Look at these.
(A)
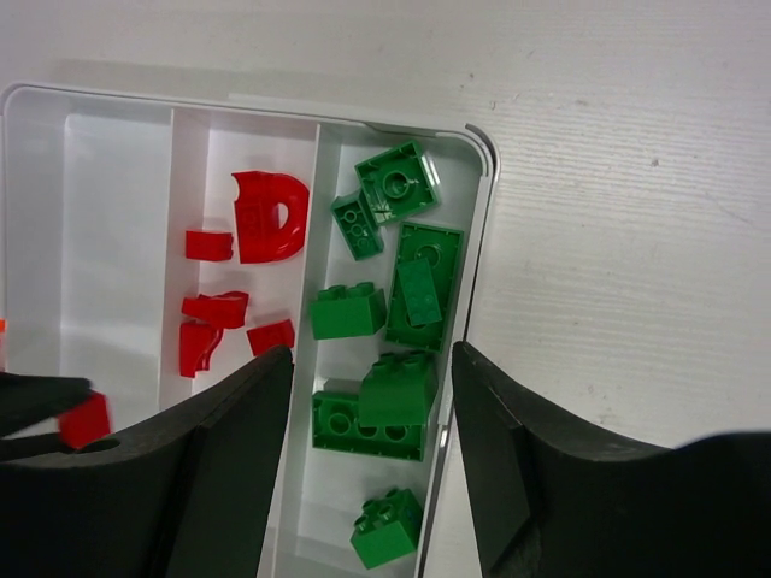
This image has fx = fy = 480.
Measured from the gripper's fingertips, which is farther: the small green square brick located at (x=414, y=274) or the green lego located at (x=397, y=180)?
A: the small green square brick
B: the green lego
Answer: B: the green lego
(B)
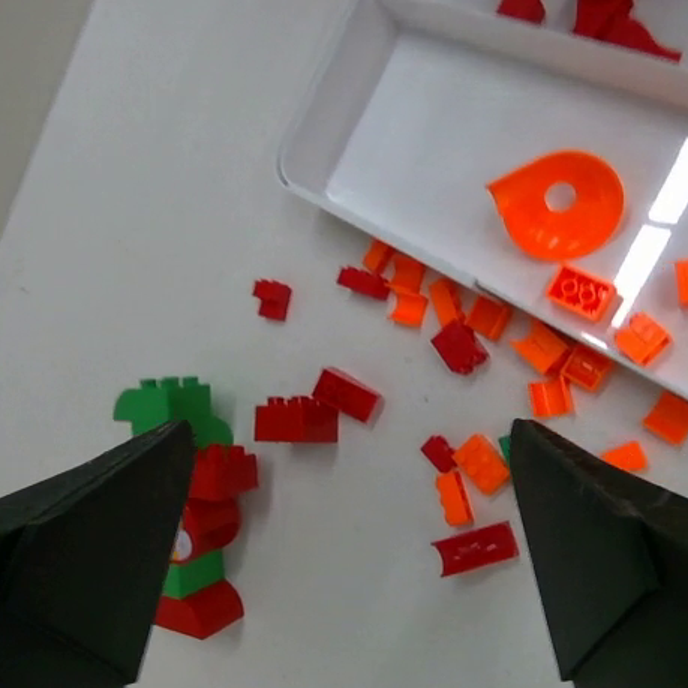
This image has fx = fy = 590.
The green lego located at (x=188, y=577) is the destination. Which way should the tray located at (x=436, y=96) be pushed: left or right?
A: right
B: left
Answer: B: left
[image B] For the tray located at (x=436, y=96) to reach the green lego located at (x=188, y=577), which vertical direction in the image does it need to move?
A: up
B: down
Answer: B: down
